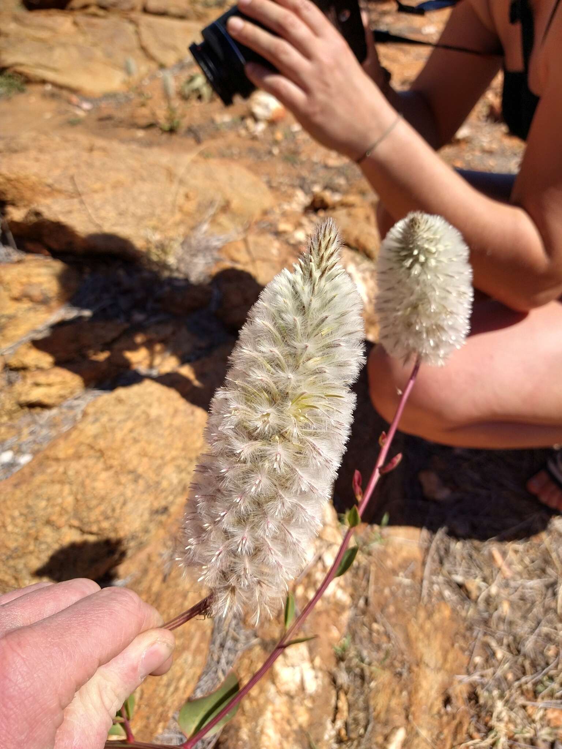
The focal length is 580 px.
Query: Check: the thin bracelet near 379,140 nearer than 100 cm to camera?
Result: yes
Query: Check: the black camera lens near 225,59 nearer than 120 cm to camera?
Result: yes
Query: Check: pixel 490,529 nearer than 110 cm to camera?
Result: yes
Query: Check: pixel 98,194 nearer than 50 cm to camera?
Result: no
